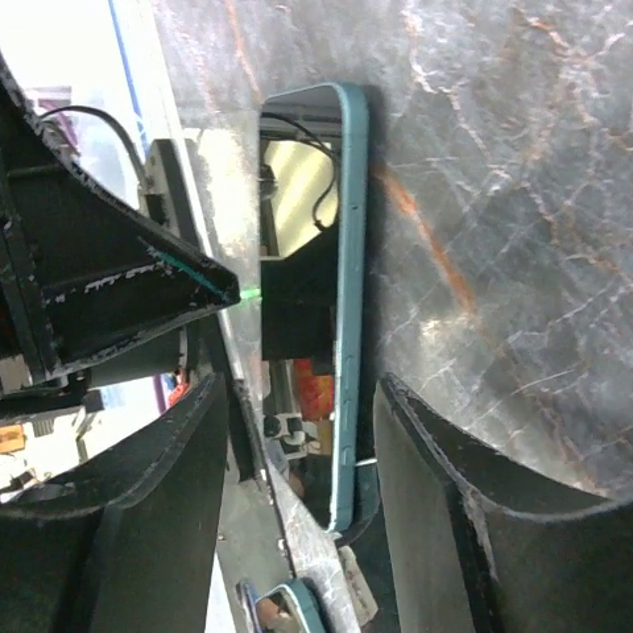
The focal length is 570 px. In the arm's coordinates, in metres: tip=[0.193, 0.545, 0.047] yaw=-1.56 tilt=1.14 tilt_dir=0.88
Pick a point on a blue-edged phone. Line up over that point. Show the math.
Blue-edged phone: at (311, 118)
Spot straight below the gripper: (409, 358)
Offset right in the image: about -0.039 m
Offset up in the image: about 0.068 m
Image right, in the arm's axes = (cos(yaw), sin(yaw)) = (cos(-1.56), sin(-1.56)) = (0.011, -1.000)
Image up, in the arm's axes = (-sin(yaw), cos(yaw)) = (1.000, 0.011)
Move = offset right * image right + offset up * image up = -0.039 * (0.011, -1.000) + 0.068 * (1.000, 0.011) = (0.068, 0.040) m
Goal = tip + move = (0.193, 0.545) + (0.068, 0.040) = (0.261, 0.585) m
Distance to move = sqrt(0.068^2 + 0.040^2) = 0.079 m
Lined up before the move (within 0.02 m)? 0.079 >= 0.02, so no
